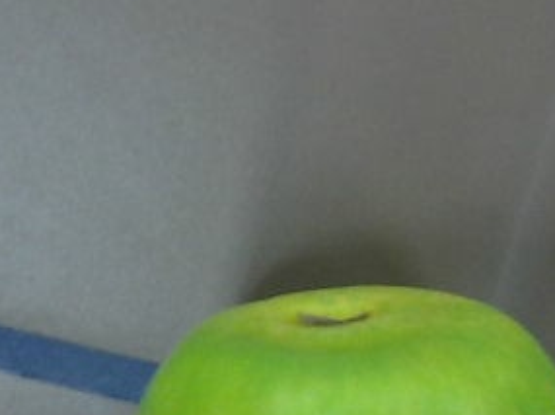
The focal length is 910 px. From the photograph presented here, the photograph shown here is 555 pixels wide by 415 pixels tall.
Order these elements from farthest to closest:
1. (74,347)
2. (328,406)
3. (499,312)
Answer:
1. (74,347)
2. (499,312)
3. (328,406)

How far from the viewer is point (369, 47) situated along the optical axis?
0.170 meters

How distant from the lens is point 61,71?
175mm

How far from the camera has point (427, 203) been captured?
0.579 ft

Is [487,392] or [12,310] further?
[12,310]

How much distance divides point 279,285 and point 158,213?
0.028 m

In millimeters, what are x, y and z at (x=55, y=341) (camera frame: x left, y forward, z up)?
(45, 187, -27)

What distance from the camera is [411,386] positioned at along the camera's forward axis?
13.7cm

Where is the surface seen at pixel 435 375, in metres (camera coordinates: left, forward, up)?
(-0.024, 0.139, -0.026)

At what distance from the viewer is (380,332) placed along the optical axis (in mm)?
149

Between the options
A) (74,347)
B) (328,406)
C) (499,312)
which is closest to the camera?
(328,406)

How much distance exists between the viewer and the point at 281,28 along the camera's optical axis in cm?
17.0

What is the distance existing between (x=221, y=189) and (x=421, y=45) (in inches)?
1.88

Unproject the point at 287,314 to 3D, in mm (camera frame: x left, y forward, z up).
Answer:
(-2, 165, -19)

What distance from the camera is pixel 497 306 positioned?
7.10 inches

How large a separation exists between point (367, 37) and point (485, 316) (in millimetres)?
56

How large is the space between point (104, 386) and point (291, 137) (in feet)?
0.213

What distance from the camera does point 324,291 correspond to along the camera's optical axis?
0.574ft

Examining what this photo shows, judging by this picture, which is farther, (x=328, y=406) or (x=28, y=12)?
(x=28, y=12)

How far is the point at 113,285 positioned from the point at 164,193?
0.022 m

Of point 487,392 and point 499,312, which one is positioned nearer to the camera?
point 487,392

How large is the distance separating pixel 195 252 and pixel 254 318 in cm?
2.5

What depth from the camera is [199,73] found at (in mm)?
173
